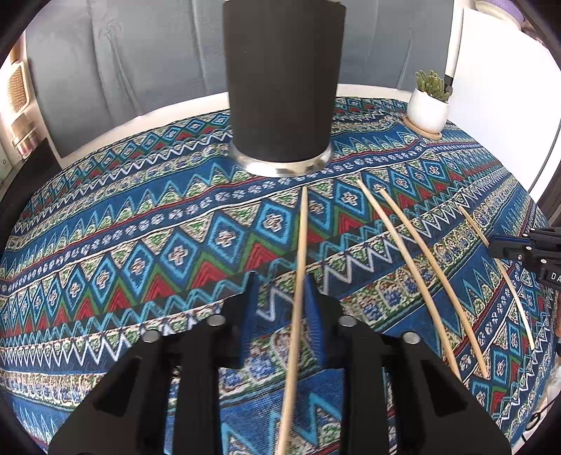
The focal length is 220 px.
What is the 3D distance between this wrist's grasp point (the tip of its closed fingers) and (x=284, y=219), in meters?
0.053

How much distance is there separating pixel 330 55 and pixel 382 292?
0.180 meters

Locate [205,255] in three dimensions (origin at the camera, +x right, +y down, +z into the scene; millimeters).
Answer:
(-51, 19, 143)

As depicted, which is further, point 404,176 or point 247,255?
point 404,176

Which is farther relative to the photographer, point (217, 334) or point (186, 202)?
point (186, 202)

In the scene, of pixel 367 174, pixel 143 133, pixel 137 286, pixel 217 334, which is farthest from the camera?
pixel 143 133

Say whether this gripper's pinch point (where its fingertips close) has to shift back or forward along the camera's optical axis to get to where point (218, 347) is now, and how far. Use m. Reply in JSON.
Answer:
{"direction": "back", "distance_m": 0.064}

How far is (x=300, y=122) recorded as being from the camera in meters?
0.165

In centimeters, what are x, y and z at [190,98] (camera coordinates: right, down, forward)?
(-17.9, -26.3, 35.4)

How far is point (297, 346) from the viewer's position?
0.346 feet

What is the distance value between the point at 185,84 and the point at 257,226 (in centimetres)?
36.7

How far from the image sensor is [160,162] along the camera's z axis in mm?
219

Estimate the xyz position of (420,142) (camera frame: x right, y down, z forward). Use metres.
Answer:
(0.203, -0.124, 0.243)

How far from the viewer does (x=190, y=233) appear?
154 mm

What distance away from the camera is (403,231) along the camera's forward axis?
0.157 meters

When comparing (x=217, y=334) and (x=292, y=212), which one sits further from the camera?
(x=292, y=212)

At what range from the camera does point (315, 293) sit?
0.099m

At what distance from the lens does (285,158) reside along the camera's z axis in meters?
0.190

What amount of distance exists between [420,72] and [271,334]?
16.80 inches

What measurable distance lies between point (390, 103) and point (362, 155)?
0.295m

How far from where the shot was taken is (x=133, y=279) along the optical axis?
0.420ft

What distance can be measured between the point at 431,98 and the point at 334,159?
235mm

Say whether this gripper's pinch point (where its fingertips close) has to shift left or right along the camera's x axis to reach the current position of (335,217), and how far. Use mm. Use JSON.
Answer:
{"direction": "right", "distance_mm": 44}

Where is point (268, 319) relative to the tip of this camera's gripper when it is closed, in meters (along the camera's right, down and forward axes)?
(-0.006, 0.018, -0.014)

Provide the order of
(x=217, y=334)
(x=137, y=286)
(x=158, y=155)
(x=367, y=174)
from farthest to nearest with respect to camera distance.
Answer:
(x=158, y=155)
(x=367, y=174)
(x=137, y=286)
(x=217, y=334)

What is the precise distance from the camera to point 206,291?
12.6 centimetres

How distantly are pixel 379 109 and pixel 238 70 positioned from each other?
0.968ft
